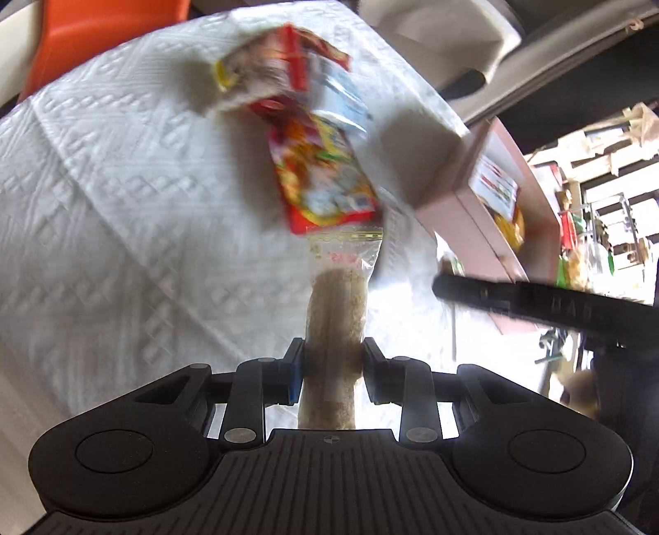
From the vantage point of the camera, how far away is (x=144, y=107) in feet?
0.577

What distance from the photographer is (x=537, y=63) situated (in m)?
0.611

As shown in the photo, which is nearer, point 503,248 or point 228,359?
point 228,359

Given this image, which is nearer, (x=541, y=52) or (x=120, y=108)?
(x=120, y=108)

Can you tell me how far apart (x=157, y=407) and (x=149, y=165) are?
17.1cm

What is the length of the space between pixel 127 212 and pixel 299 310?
0.133 meters

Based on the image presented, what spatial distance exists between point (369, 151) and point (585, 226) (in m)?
3.088

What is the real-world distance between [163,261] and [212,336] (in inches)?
2.16

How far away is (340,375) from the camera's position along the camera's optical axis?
0.397 ft

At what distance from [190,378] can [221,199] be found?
0.146 metres

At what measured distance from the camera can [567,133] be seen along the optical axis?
2.713ft

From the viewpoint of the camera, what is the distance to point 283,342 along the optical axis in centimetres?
19.9

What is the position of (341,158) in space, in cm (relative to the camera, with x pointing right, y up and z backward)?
(1.0, 9.3, -24.1)

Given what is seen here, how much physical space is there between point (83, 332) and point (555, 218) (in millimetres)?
546

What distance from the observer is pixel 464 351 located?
290 millimetres

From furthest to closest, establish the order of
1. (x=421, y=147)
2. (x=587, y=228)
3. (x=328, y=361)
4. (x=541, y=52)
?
(x=587, y=228) > (x=541, y=52) > (x=421, y=147) > (x=328, y=361)

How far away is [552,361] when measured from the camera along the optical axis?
1.627 m

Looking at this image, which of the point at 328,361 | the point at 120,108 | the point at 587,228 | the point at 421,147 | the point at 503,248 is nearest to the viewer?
the point at 328,361

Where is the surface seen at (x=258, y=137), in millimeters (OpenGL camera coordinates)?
(-56, 105, -221)

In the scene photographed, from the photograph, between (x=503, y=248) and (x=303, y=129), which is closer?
(x=303, y=129)

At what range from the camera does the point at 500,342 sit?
33.0 cm

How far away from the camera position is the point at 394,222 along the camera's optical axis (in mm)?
274

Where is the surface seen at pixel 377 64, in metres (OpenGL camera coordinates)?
(0.061, 0.265, -0.326)
